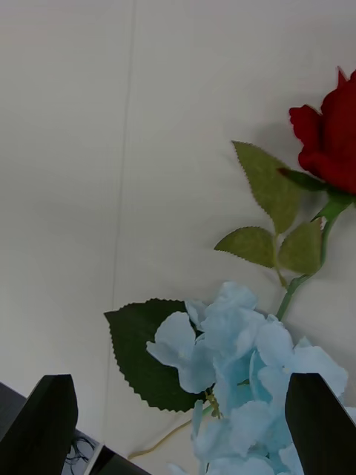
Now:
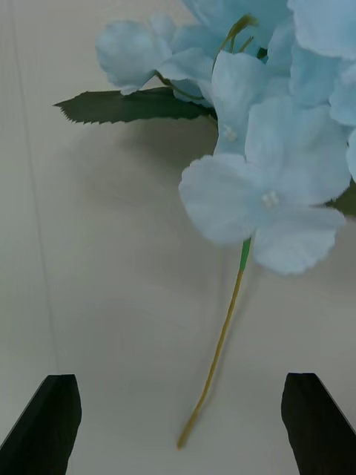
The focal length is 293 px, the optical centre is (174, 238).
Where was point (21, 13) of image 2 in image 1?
[144, 37]
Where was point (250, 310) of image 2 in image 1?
hidden
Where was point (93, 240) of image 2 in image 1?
[165, 257]
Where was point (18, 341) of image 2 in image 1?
[82, 306]
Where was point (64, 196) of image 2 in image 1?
[148, 215]
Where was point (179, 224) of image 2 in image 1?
[242, 272]
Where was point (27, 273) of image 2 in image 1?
[100, 261]
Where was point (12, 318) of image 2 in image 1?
[80, 288]
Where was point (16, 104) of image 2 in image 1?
[120, 120]
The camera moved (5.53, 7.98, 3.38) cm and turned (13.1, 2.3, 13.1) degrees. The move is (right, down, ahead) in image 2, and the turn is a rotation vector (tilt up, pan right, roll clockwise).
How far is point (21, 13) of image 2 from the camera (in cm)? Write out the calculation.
In image 1: (144, 37)
Lens distortion: small
Corrected for the turn = (144, 37) rotated by (-13.1, -2.3, -13.1) degrees = (103, 133)
Parallax in y = 133 - 13 = 120 px
Pixels from centre = 133 - 238 = -105 px
Depth = (focal length * move down - pixels from centre * move ahead) / parallax = (293 * 7.98 - (-105) * 3.38) / 120 = (2338.14 - (-354.9)) / 120 = 2693.04 / 120 = 22.4 cm
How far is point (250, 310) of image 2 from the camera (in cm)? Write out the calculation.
In image 1: hidden, so can't triangulate
Depth by eye ≈ 19.2 cm
